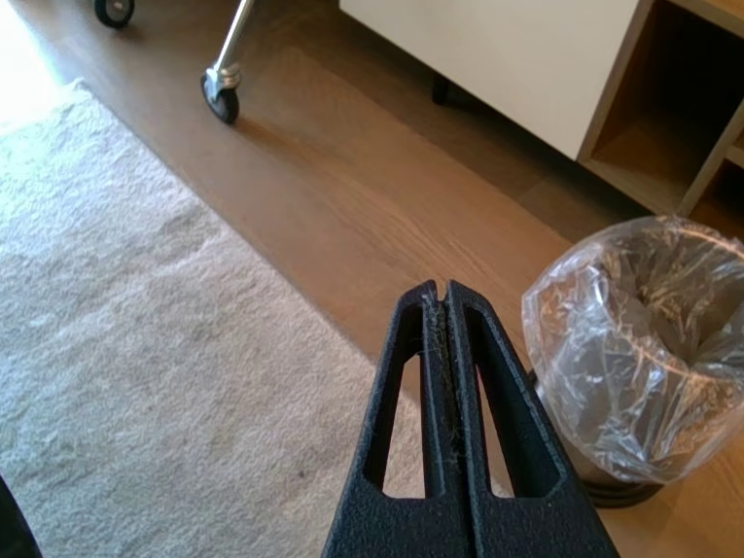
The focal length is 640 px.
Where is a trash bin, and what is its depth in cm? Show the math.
Position in the image: (634, 319)
Endpoints: (608, 228), (728, 439)
Span in pixels = sqrt((728 - 608)**2 + (439 - 228)**2) = 243 px
Actual span ~ 24.5 cm
Distance = focal length * actual span / span in pixels = 640 * 24.5 / 243 = 64.5 cm
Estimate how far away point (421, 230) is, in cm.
110.7
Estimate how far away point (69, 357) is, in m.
0.911
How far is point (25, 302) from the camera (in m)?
0.959
